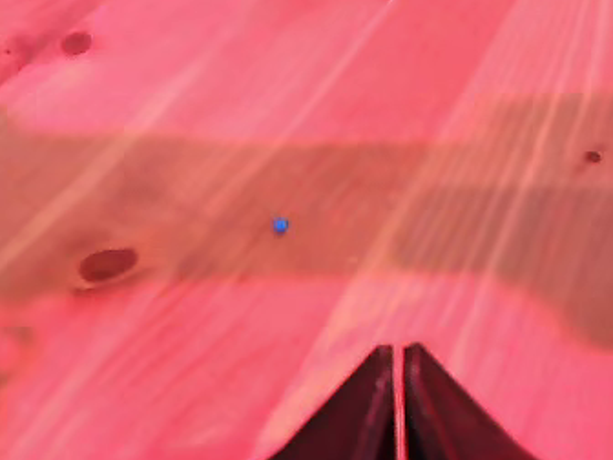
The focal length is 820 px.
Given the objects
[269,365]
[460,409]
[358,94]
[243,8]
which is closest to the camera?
[460,409]

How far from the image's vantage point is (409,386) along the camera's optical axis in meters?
0.116

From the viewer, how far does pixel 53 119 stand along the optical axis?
0.915ft

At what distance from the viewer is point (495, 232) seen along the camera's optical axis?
258 mm

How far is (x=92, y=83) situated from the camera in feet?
0.956

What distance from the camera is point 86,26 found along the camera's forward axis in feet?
1.021

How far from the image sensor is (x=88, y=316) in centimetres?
23.1

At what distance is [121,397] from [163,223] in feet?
0.189

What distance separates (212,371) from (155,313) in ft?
0.081

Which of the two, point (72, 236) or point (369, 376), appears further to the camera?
point (72, 236)

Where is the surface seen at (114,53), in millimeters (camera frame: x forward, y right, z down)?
(302, -69, -64)

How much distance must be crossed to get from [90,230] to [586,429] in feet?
0.495

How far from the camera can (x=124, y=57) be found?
30.1 centimetres

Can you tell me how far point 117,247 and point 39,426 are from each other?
0.057 meters

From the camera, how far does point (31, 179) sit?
0.859ft

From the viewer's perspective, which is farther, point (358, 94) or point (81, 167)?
point (358, 94)

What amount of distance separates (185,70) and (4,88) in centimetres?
6.0

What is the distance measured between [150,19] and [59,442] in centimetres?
17.0

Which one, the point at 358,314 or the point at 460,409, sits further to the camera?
the point at 358,314

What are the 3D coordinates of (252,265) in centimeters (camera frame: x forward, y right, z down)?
(24.5, -1.6, 1.0)

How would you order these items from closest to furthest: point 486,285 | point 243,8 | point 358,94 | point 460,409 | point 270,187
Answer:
point 460,409
point 486,285
point 270,187
point 358,94
point 243,8

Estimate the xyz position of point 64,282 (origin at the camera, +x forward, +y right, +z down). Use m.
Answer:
(0.238, -0.067, 0.014)

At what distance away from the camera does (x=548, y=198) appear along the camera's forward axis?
0.269 meters
